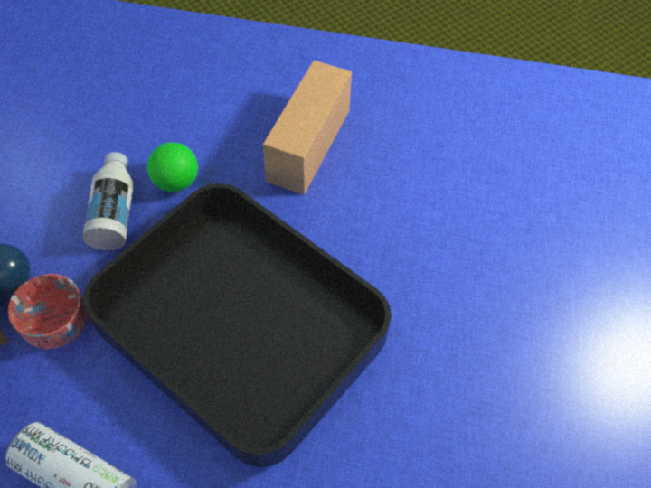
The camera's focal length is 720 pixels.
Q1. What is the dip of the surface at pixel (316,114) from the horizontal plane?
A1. 0°

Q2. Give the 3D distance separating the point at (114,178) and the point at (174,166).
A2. 7.9 cm

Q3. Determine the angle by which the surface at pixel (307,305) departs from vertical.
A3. 90°

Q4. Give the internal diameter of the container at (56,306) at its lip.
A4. 7.9 cm

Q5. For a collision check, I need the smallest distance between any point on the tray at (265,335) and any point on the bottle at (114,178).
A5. 2.5 cm

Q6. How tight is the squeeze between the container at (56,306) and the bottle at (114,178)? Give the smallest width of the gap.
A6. 6.0 cm

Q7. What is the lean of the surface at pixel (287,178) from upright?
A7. 0°

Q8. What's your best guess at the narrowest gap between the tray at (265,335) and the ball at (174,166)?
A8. 2.8 cm

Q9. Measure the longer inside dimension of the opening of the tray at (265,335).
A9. 29.9 cm

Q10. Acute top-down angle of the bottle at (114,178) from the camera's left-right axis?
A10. 88°

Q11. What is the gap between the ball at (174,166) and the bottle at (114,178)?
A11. 2.3 cm

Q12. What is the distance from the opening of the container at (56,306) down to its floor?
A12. 3.5 cm

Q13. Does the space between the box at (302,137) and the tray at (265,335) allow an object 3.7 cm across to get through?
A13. Yes

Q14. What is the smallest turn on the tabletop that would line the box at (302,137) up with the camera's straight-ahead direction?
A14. 21°

